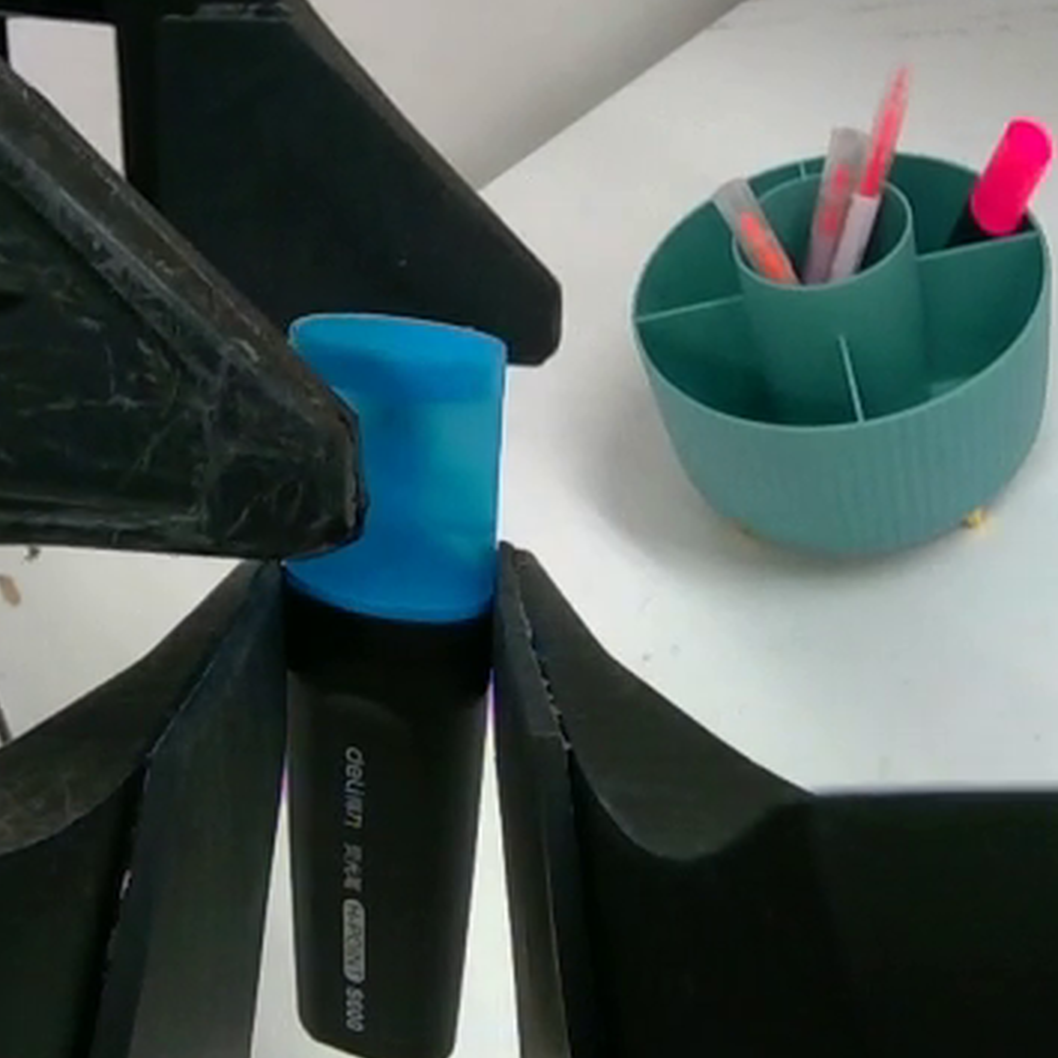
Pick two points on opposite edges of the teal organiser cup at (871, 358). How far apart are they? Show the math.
Actual span ~ 13.4 cm
Edge pixels: (660, 411), (1046, 316)
Span in pixels = sqrt((1046 - 660)**2 + (411 - 316)**2) = 398 px
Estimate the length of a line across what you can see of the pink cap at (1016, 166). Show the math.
Actual span ~ 4.1 cm
Edge pixels: (984, 232), (1038, 123)
Span in pixels = sqrt((1038 - 984)**2 + (232 - 123)**2) = 122 px
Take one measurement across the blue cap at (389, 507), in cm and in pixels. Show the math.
Actual span ~ 3.3 cm
Edge pixels: (384, 616), (400, 321)
Span in pixels = sqrt((400 - 384)**2 + (616 - 321)**2) = 295 px
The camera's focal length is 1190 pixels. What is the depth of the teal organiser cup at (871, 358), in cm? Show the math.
Distance = focal length * actual span / span in pixels = 1190 * 13.4 / 398 = 40.1 cm
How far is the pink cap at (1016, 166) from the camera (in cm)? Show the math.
Distance = focal length * actual span / span in pixels = 1190 * 4.1 / 122 = 40.0 cm
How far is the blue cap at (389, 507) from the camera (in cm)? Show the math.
Distance = focal length * actual span / span in pixels = 1190 * 3.3 / 295 = 13.3 cm
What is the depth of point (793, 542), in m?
0.454
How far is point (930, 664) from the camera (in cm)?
42.4
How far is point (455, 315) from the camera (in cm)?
18.8
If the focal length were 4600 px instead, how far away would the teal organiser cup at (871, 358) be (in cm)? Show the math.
Distance = focal length * actual span / span in pixels = 4600 * 13.4 / 398 = 154.9 cm
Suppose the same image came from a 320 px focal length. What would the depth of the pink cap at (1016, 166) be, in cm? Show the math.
Distance = focal length * actual span / span in pixels = 320 * 4.1 / 122 = 10.8 cm
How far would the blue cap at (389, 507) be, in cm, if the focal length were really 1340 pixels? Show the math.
Distance = focal length * actual span / span in pixels = 1340 * 3.3 / 295 = 15.0 cm
